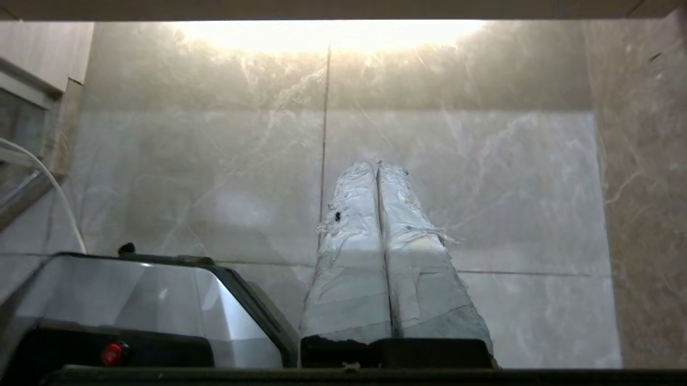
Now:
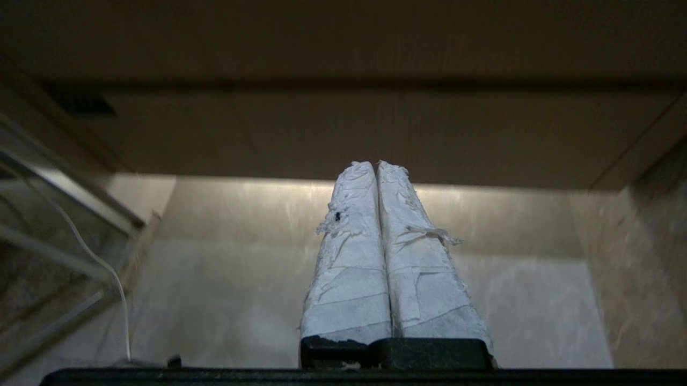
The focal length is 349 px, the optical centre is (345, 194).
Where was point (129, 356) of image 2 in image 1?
[82, 245]
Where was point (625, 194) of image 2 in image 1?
[671, 18]
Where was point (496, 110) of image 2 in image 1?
out of view
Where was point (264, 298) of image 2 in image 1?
[228, 173]
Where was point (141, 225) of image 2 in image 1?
[59, 95]
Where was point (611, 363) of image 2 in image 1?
[603, 220]
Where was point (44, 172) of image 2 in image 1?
out of view
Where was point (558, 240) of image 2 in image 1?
[566, 90]
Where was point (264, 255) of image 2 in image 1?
[222, 124]
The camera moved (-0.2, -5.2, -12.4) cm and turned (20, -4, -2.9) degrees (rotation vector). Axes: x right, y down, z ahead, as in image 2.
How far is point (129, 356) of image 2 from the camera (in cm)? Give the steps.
Same point in image 1: (82, 245)
Lens distortion: small
Corrected for the turn = (82, 245) rotated by (-20, 4, 2.9) degrees = (87, 361)
Shift in x = 87 - 129 = -42 px
Pixels from centre = 87 - 345 = -258 px
Depth = (focal length * move right - pixels from centre * move ahead) / shift = (349 * (-0.2) - (-258) * (-12.4)) / (-42) = (-69.8 - 3199.2) / (-42) = -3269 / (-42) = 77.8 cm
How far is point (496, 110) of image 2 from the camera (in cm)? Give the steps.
Same point in image 1: out of view, so can't triangulate
Estimated depth: about 51.0 cm
